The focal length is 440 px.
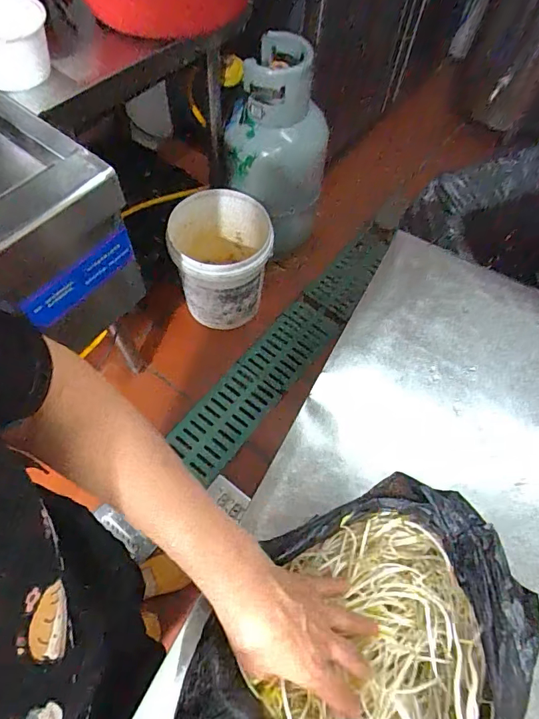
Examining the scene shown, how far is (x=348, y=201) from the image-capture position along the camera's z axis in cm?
151.8

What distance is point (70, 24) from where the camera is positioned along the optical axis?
1.020 meters

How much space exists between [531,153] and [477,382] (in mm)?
527

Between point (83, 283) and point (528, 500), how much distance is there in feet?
2.749

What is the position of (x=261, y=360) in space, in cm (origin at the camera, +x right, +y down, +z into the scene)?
(-2.9, 0.3, 149.6)

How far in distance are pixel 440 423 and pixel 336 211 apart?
116.6 cm

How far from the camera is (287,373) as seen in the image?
4.878ft

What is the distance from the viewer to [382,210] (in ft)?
5.017

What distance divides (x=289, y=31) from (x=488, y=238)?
0.687m

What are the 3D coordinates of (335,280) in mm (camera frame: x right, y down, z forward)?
(247, -297, 1641)

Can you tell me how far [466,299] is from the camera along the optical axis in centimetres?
62.6

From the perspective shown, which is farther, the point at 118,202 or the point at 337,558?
the point at 118,202

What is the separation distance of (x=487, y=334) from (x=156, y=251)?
3.463ft

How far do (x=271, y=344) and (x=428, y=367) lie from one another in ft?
3.175

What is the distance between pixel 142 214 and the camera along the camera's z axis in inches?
58.80

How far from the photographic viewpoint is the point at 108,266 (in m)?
0.889

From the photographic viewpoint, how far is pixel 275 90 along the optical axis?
1.144 meters

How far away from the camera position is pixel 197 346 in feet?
5.282

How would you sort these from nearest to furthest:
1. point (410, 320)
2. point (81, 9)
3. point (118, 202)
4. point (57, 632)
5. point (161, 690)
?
point (57, 632) → point (161, 690) → point (410, 320) → point (118, 202) → point (81, 9)

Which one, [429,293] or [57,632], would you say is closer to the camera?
[57,632]

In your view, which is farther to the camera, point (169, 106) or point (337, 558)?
point (169, 106)

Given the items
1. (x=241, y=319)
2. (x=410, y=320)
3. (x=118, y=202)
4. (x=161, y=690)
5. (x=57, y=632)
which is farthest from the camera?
(x=241, y=319)

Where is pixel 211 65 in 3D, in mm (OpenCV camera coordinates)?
(-159, -811, 1203)
